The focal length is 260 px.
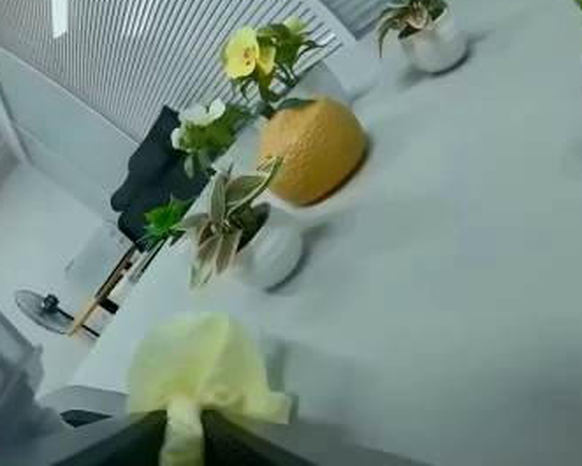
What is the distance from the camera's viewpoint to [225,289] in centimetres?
24.3

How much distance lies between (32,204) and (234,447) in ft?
12.940

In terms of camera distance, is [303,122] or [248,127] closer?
[303,122]

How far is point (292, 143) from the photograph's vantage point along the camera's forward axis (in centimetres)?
21.1

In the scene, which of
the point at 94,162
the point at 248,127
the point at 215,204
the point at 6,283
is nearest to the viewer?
the point at 215,204

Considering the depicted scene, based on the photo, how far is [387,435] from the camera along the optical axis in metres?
0.089

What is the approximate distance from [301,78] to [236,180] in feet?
0.691

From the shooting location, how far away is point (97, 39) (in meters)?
0.775

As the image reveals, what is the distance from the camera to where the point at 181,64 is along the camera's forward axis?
823 mm

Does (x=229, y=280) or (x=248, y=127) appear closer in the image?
(x=229, y=280)

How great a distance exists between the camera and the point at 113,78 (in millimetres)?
939

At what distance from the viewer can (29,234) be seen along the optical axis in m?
2.260

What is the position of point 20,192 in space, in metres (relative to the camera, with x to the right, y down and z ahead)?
(-3.325, -0.717, 2.241)

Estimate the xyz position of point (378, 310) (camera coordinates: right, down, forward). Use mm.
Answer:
(44, 36, 134)

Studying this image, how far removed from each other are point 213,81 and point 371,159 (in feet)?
2.731

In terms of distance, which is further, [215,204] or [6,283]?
[6,283]

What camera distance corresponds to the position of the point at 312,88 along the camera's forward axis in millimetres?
307

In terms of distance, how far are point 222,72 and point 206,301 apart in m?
0.830

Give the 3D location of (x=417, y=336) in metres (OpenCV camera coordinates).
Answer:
(0.056, 0.041, 0.113)

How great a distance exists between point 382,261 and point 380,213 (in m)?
0.039

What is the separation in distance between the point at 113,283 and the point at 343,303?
1.641 meters

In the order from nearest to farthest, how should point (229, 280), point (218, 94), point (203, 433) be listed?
1. point (203, 433)
2. point (229, 280)
3. point (218, 94)

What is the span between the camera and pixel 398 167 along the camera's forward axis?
20.2cm
